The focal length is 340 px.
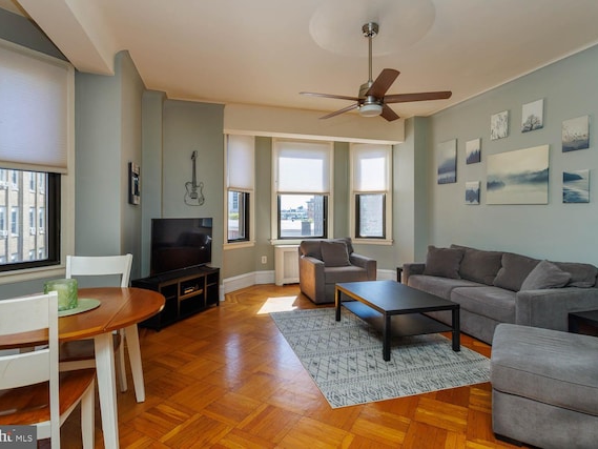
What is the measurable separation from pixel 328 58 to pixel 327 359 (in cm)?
277

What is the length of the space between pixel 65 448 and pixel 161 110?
3562 mm

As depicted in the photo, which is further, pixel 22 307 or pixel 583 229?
pixel 583 229

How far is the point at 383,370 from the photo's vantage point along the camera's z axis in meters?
2.54

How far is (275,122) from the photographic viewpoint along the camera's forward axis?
15.9ft

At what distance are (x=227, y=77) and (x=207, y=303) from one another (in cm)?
265

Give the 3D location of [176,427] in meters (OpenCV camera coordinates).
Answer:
(-0.69, 1.13, 1.90)

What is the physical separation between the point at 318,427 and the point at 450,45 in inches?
127

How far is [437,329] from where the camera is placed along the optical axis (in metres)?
2.88

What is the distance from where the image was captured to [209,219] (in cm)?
426

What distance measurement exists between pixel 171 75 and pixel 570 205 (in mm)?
4247

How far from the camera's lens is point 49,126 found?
109 inches

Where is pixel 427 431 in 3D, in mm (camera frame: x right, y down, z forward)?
(705, 1138, 1859)

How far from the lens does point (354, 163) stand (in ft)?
19.3

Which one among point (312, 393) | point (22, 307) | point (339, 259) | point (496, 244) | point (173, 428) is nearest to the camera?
point (22, 307)

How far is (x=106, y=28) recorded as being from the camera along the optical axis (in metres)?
2.76

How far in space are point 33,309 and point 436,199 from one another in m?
4.89

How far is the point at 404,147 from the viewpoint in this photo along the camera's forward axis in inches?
212

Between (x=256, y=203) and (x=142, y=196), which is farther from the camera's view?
(x=256, y=203)

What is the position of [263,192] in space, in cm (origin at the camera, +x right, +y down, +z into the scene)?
(-58, -52, 556)

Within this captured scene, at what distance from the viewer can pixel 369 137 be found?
5214 millimetres

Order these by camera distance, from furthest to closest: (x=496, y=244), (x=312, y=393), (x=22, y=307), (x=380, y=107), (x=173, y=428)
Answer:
(x=496, y=244), (x=380, y=107), (x=312, y=393), (x=173, y=428), (x=22, y=307)

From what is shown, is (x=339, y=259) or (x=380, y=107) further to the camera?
(x=339, y=259)
